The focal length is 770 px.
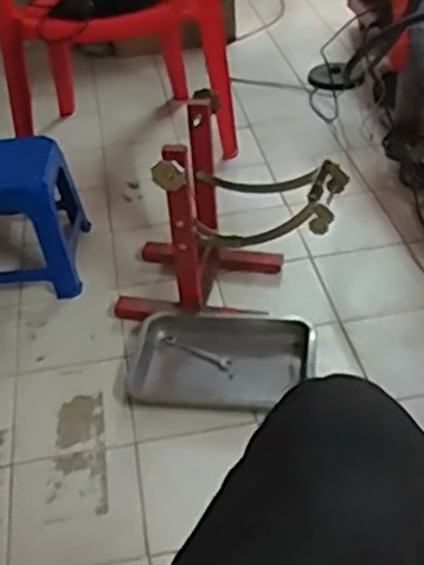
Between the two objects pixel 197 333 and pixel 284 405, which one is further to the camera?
pixel 197 333

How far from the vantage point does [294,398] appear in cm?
57.1

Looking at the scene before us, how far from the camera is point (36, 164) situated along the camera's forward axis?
1386mm

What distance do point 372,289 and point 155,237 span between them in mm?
451

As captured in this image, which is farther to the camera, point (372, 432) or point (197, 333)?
point (197, 333)

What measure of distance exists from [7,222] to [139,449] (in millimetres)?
650

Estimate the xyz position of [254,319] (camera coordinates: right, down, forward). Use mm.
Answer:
(73, 63, 1363)

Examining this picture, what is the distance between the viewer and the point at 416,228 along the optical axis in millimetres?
1551

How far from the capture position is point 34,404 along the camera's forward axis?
129.5 cm

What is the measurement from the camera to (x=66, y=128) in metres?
2.034

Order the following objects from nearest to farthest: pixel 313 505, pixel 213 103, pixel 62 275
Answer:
pixel 313 505, pixel 213 103, pixel 62 275

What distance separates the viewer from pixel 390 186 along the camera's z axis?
5.465ft

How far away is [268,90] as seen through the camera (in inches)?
78.66

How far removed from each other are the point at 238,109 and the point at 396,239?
1.909 ft

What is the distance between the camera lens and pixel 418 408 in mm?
1229

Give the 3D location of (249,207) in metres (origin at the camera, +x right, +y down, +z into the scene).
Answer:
(0.077, -0.156, 1.594)

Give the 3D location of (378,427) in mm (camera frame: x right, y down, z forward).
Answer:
(105, 91, 502)

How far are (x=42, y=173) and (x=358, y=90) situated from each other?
85.8 centimetres

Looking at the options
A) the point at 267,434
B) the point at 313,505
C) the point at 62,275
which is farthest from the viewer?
the point at 62,275

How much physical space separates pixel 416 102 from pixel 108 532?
121.7 cm

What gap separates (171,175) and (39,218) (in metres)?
0.357

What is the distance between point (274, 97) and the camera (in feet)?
6.459

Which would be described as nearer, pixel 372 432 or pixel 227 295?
pixel 372 432
